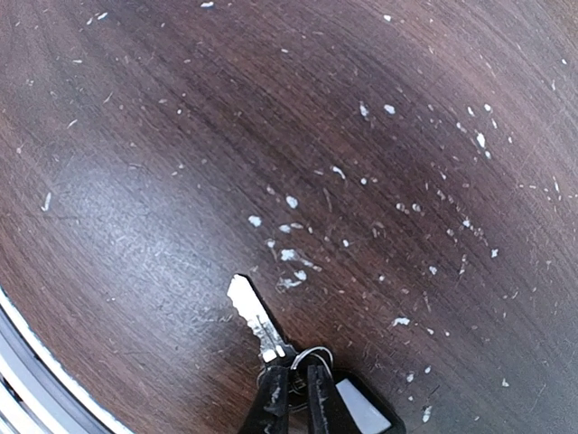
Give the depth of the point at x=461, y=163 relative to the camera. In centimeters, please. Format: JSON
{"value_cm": 10.2}

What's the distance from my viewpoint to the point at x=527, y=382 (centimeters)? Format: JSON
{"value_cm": 10.1}

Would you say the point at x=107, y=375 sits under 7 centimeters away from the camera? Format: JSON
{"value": false}

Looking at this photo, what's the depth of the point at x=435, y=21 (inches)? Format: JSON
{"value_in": 4.1}

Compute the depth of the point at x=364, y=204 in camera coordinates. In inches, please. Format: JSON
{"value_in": 3.9}

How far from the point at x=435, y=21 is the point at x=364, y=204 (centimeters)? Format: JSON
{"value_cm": 8.7}

